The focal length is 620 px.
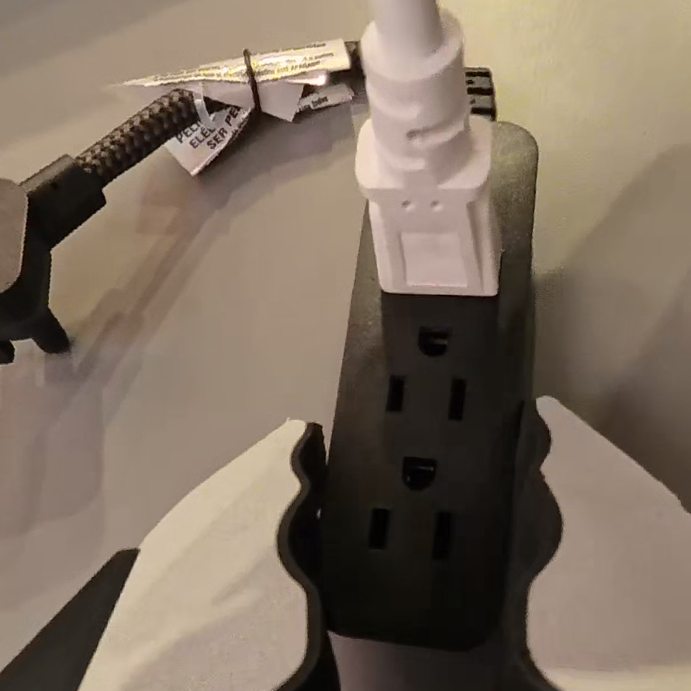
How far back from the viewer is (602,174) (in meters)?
0.17

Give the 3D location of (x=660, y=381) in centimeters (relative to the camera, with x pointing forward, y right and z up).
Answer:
(14.6, 7.7, -1.0)

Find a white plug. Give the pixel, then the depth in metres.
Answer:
(431,219), 0.112 metres

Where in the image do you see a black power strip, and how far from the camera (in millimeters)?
(431,364), 126 millimeters

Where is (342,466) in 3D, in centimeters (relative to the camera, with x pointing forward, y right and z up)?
(12.4, 0.0, -2.6)

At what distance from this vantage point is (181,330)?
0.595 ft

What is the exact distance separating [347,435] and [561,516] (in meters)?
0.05

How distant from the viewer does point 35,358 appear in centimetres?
18.8

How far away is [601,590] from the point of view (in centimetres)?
7.4

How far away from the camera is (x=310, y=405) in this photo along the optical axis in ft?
0.54

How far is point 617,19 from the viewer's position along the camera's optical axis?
0.612 ft

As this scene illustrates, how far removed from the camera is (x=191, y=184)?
19.8cm

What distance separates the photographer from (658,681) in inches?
2.39
